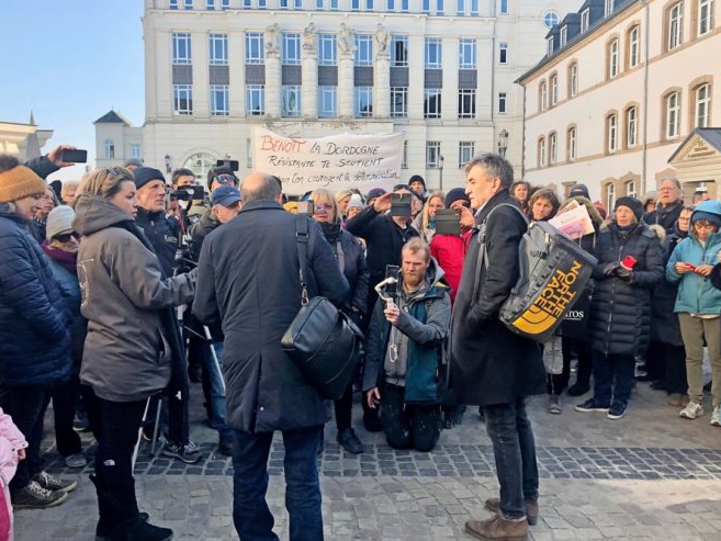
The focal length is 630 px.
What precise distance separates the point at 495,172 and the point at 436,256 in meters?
2.33

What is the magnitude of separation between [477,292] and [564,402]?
3545mm

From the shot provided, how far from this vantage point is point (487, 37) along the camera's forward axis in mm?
43961

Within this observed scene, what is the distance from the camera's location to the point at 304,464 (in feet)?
10.7

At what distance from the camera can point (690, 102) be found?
74.4 feet

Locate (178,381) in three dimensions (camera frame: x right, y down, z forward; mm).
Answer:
(-1112, 677, 3851)

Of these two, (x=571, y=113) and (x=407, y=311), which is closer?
(x=407, y=311)

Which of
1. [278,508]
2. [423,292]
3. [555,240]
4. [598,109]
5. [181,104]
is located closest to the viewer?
[555,240]

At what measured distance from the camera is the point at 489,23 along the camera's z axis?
4387 centimetres

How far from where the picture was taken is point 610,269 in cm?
611

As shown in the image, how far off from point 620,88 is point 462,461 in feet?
89.1

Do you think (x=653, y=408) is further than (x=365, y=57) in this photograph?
No

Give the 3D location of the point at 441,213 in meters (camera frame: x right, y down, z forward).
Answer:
(0.69, -0.48, 5.35)

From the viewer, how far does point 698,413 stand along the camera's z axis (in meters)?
6.11

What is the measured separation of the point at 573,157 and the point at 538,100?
6440 millimetres

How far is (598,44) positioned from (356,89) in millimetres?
17548

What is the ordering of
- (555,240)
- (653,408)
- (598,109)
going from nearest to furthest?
(555,240), (653,408), (598,109)

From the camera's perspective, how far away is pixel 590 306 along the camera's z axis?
6.39 meters

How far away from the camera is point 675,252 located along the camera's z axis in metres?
6.23

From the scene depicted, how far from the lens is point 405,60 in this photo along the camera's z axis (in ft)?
142

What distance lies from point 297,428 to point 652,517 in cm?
245

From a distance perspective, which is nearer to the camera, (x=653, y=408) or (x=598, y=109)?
(x=653, y=408)

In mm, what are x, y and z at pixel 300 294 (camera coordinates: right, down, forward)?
(-307, 123, 3208)
